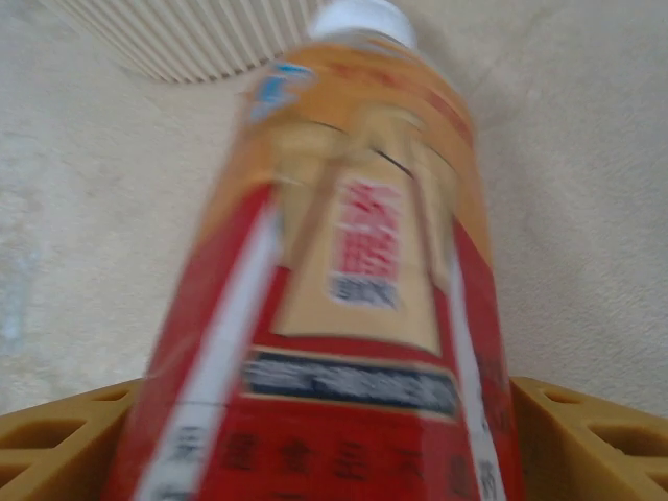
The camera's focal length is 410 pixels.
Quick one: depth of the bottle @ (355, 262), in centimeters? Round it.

It's roughly 6 centimeters from the lens.

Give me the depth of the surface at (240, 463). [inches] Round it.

2 inches or so.

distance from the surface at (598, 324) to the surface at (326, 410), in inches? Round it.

Somewhere around 4 inches.

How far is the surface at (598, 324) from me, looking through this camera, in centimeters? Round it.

Roughly 11 centimeters.

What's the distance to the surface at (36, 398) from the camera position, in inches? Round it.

Roughly 5 inches from the viewpoint.

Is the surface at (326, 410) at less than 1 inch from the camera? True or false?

False

